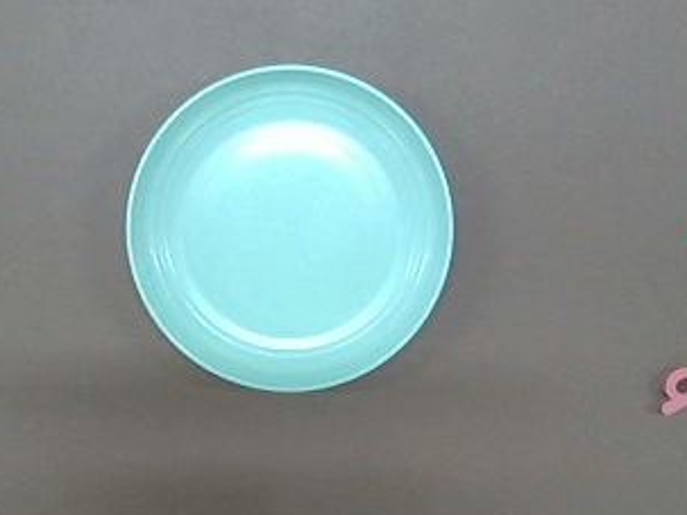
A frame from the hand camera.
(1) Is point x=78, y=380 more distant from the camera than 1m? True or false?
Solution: false
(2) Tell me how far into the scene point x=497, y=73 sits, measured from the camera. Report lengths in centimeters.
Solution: 55.9cm
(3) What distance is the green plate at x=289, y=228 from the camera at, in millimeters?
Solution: 551mm
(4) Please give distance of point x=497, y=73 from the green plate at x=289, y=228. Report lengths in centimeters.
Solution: 16.1cm
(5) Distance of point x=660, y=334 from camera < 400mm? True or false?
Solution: false
